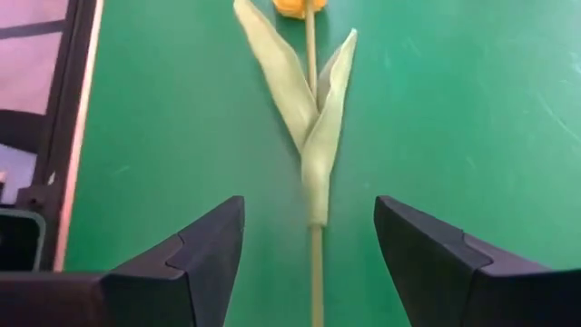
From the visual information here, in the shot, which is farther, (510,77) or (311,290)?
(510,77)

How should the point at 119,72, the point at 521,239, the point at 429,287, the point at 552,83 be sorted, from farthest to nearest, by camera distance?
the point at 119,72, the point at 552,83, the point at 521,239, the point at 429,287

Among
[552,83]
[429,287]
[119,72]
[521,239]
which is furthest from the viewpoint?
[119,72]

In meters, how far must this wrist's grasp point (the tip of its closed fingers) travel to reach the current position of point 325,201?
0.020

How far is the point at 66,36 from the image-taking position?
7.49 inches

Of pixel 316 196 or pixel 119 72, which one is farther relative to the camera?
pixel 119 72

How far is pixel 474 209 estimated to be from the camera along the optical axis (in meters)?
0.130

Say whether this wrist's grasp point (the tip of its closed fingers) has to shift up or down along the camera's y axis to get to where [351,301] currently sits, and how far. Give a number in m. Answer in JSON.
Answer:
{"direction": "down", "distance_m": 0.041}

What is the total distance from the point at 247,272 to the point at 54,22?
21.1 cm

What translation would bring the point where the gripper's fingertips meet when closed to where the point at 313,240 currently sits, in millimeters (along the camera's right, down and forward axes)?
(0, 17, 22)

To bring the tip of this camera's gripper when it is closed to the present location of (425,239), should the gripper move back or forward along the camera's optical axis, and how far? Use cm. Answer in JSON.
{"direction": "back", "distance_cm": 3.5}

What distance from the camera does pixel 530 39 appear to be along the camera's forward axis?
15.4 centimetres

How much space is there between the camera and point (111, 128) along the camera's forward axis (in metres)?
0.162

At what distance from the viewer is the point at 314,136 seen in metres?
0.127

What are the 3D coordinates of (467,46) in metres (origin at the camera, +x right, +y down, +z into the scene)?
(0.096, -0.061, 0.157)

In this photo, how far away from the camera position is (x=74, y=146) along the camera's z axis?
0.161 metres

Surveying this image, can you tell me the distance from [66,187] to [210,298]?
130mm

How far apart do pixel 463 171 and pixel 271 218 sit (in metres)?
0.092

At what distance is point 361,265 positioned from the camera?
0.127m

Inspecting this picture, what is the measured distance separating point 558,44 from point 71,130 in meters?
0.268

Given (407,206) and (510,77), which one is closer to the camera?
(407,206)

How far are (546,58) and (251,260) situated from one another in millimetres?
179

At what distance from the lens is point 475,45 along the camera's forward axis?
0.515 ft

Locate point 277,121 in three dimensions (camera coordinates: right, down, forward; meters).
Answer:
(-0.006, -0.020, 0.153)

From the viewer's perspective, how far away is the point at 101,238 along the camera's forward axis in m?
0.142

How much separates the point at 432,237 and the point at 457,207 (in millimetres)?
72

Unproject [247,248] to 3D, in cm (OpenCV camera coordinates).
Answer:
(-1.9, 4.0, 13.4)
